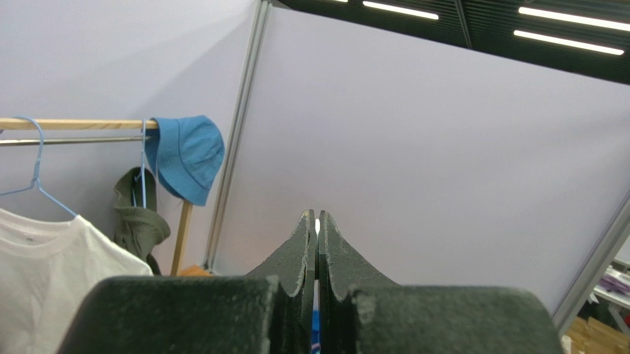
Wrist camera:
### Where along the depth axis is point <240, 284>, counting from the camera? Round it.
0.03 m.

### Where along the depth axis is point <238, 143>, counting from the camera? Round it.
1.10 m.

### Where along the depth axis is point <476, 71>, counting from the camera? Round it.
0.74 m.

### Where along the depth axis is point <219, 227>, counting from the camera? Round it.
1.19 m.

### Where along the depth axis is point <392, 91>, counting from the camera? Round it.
0.84 m.

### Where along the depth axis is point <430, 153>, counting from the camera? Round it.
0.82 m.

